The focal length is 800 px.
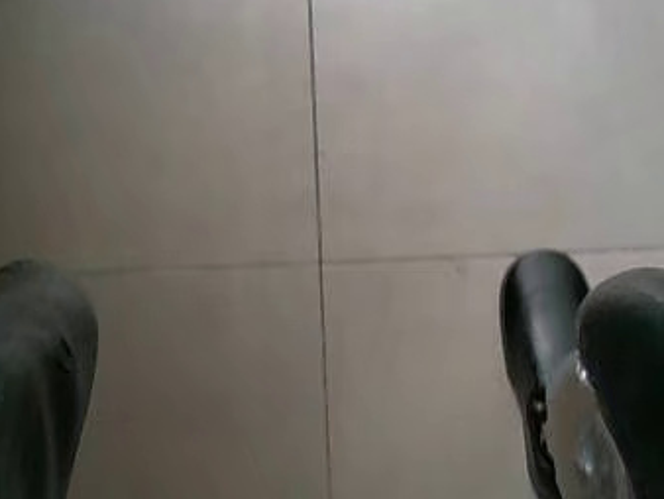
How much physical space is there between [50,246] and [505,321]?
1.478ft

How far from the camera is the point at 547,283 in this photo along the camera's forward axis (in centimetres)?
65.9

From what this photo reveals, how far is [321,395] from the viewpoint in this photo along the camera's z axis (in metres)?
0.73

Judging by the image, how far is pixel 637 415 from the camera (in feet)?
0.30

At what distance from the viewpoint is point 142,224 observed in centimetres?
76.8

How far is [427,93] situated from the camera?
719mm

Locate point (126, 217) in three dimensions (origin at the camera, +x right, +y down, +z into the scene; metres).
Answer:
(-0.200, -0.031, 0.772)

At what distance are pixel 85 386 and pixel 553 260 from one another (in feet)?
2.02

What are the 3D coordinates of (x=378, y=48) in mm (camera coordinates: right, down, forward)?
(41, -181, 728)

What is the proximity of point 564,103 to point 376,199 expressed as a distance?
0.593ft

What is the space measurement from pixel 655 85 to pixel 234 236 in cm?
38.8

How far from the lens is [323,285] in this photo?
731mm

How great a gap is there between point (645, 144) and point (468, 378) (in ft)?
0.81

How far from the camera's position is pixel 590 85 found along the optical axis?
69.4 centimetres

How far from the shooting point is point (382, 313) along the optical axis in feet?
2.36

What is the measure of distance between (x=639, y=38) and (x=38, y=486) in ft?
2.32

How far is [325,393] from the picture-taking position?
0.73 metres

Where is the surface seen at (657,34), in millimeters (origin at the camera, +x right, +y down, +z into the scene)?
(272, -180, 687)
